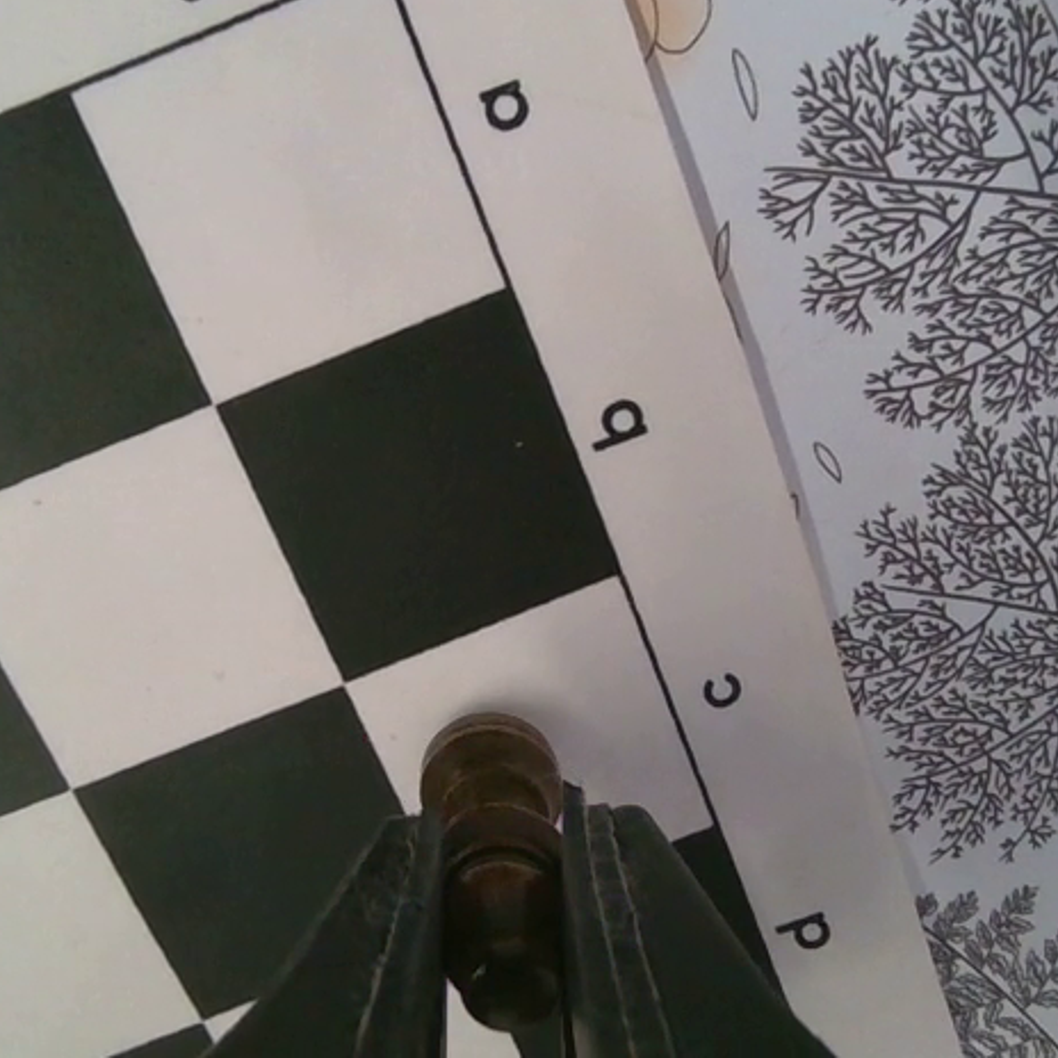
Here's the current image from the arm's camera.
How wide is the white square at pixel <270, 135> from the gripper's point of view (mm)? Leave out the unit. 36
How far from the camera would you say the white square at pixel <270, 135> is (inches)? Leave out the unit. 4.2
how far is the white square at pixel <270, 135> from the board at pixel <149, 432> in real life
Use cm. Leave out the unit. 3.6
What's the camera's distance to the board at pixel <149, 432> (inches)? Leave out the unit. 4.5
